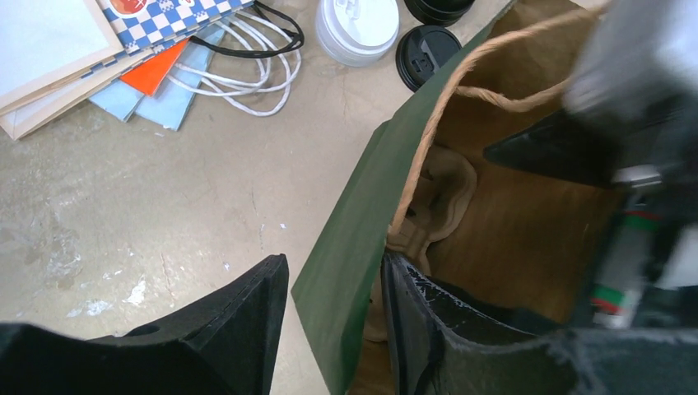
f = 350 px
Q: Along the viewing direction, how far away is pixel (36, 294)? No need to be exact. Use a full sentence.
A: The camera's distance to pixel (36, 294) comes out to 326 millimeters.
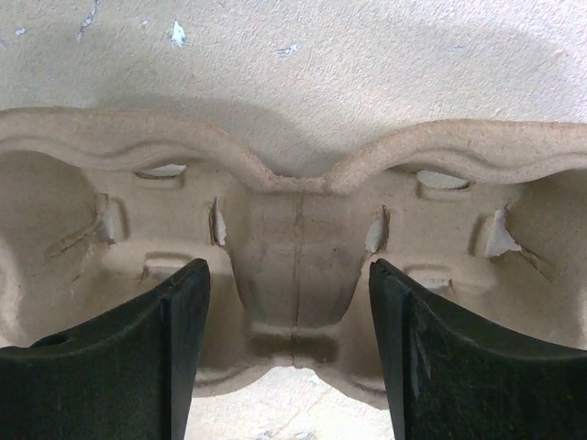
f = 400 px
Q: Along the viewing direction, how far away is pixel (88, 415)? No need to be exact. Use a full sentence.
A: The camera's distance to pixel (88, 415) comes out to 61 millimeters.
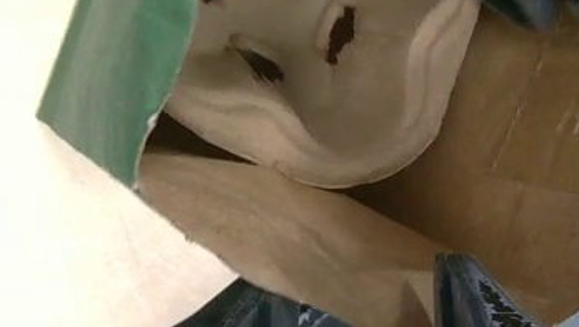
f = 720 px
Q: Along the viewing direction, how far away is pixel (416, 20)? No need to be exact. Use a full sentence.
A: The camera's distance to pixel (416, 20) comes out to 220 millimeters.
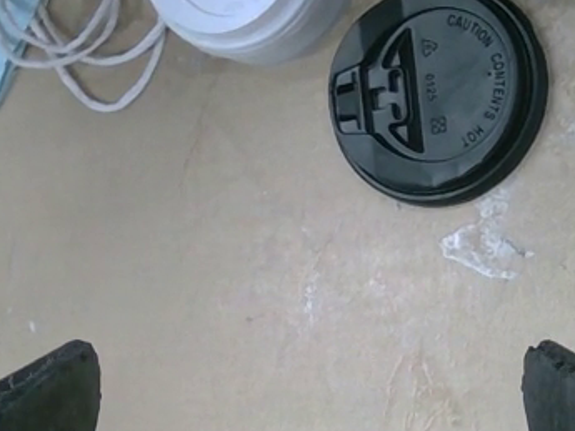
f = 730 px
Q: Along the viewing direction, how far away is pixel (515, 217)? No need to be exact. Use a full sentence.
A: The camera's distance to pixel (515, 217) comes out to 283 millimeters.
